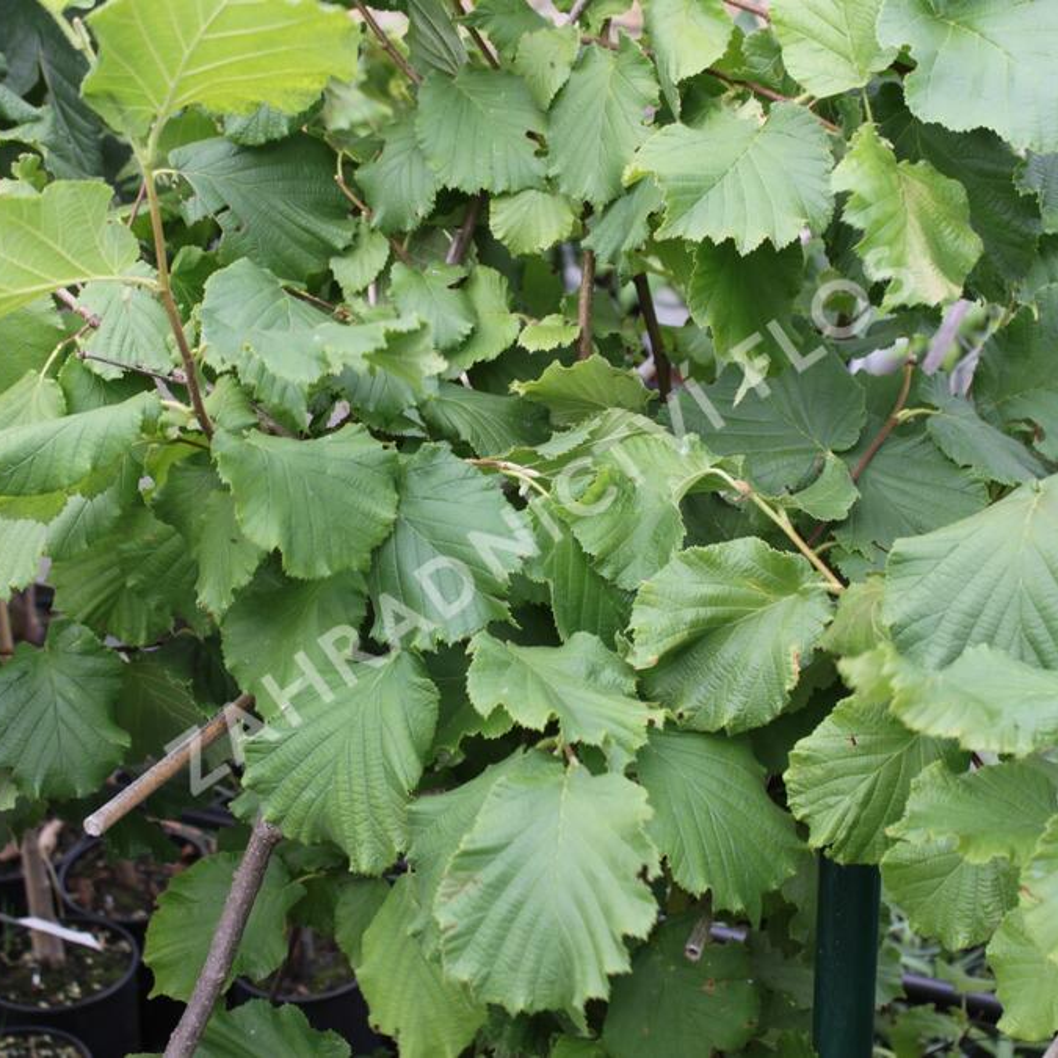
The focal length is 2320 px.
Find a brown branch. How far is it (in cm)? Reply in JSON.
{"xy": [174, 307], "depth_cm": 116.0}
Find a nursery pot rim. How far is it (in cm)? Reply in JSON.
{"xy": [79, 1002], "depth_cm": 197.9}
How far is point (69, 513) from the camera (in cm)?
127.0
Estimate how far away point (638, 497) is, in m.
1.222
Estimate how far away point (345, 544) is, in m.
1.197
